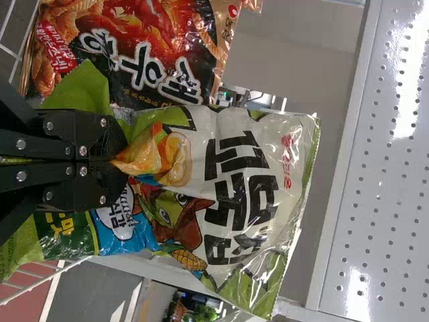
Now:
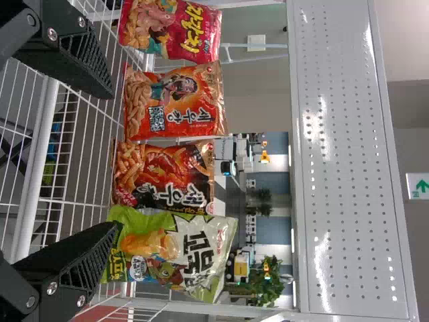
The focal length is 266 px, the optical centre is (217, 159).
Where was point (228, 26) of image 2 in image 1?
out of view
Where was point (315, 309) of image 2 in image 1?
[327, 308]
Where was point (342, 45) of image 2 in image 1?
out of view
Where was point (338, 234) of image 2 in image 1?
[389, 206]
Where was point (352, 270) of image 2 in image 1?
[396, 263]
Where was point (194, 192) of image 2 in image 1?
[186, 77]
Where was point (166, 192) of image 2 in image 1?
[135, 60]
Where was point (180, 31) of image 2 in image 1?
out of view
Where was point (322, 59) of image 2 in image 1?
out of view
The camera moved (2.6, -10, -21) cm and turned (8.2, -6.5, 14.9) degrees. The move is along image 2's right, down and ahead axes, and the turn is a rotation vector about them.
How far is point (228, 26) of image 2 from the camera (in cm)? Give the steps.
Match in image 1: out of view, so can't triangulate
Depth by eye ≈ 183.6 cm
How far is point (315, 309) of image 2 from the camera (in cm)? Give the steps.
Match in image 1: (327, 308)
Lens distortion: small
With the camera's turn undone = (327, 308) rotated by (-8.2, 6.5, -14.9) degrees = (423, 330)
Disparity in x = 423 - 315 = 108 px
Pixels from centre = 423 - 217 = 206 px
Depth = (focal length · move right - pixels from centre · move ahead) / disparity = (266 · 2.6 - 206 · (-21)) / 108 = (691.6 - (-4326)) / 108 = 5017.6 / 108 = 46.5 cm
